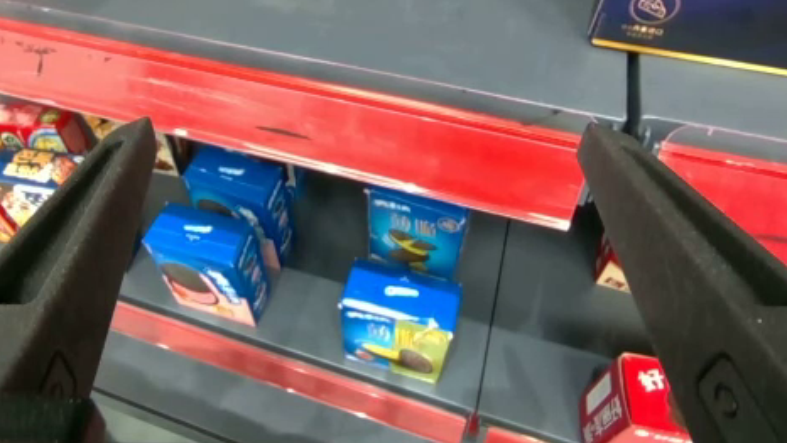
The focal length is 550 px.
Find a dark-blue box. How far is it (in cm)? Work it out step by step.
Position in the image: (399, 305)
Opposite edges: (339, 305), (454, 335)
Apparent span = sqrt((454 - 339)^2 + (335 - 305)^2) = 119 px
True span ≈ 10.4 cm
Distance from the camera = focal length * true span / apparent span = 550 * 10.4 / 119 = 48.1 cm
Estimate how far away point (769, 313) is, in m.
0.074
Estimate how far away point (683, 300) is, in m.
0.086
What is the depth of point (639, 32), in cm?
25.3
